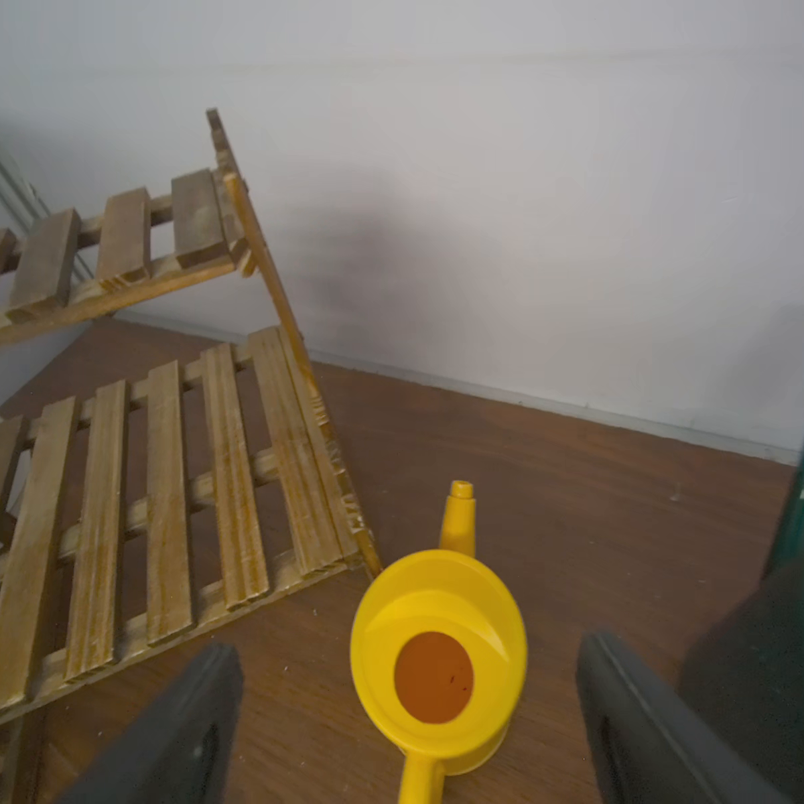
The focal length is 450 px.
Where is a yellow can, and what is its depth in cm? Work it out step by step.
Pixel: (437, 632)
Edge pixels: (353, 677), (519, 613)
Size in the image = √((519 - 353)² + (677 - 613)²) = 178 px
Real size ≈ 9.3 cm
Distance from the camera = focal length · real size / size in the image = 450 · 9.3 / 178 = 23.5 cm
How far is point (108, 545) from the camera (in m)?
0.27
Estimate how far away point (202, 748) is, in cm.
8.0
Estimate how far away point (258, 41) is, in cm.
33.5
